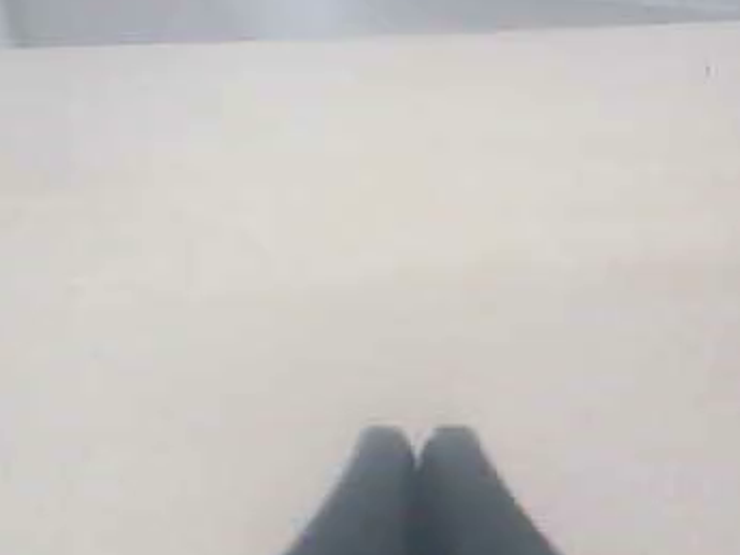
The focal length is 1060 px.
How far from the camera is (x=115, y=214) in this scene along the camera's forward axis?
0.508 meters

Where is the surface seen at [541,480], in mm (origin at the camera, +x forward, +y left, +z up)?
(358, -58, -69)

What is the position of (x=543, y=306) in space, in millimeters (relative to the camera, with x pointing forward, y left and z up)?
(435, -72, -12)

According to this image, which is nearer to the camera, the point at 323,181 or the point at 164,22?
the point at 323,181

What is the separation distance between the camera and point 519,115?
1.893ft

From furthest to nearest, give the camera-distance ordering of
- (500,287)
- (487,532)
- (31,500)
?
(500,287)
(31,500)
(487,532)

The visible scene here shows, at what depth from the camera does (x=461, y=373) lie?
0.404 m

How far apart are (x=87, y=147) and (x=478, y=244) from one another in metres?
0.222

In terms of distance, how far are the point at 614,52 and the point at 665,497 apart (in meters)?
0.363

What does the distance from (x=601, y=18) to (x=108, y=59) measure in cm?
32.6

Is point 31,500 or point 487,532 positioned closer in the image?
point 487,532

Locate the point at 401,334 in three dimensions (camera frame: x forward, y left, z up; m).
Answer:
(0.425, -0.013, -0.023)

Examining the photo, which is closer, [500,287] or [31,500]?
[31,500]

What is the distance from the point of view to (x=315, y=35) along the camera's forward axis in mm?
713

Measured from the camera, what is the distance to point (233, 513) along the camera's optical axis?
0.354 meters

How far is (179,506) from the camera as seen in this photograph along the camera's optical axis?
358mm

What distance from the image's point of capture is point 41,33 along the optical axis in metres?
0.708

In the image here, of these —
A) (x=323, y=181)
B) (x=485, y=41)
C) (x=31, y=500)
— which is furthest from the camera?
(x=485, y=41)

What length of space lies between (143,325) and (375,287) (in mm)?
97

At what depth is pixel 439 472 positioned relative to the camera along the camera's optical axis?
0.109 meters

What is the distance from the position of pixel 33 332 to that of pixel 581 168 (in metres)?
0.269

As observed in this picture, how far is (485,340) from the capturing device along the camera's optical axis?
41.9cm

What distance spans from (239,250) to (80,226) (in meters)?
0.080
